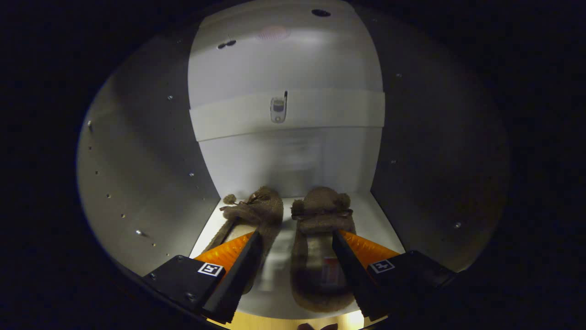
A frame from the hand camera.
the mobile phone at (278, 110) / the surface at (293, 112) distance (centimeters) = 2.3
the mobile phone at (278, 110) distance to camera (centimeters) = 20.7
range offset the surface at (372, 83) behind the surface at (223, 251) (centimeters) = 8.5
dist the surface at (372, 83) to the surface at (396, 120) (centimeters) = 7.8
